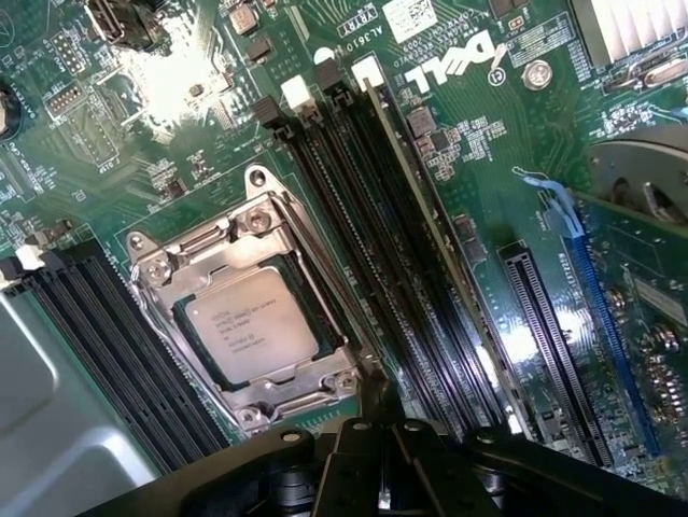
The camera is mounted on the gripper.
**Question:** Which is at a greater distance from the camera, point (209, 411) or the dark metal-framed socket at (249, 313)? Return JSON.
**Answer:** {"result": "point (209, 411)"}

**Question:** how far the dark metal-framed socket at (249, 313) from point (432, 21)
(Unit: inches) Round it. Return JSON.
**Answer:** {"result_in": 4}

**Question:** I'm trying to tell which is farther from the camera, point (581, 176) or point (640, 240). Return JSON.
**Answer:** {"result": "point (581, 176)"}

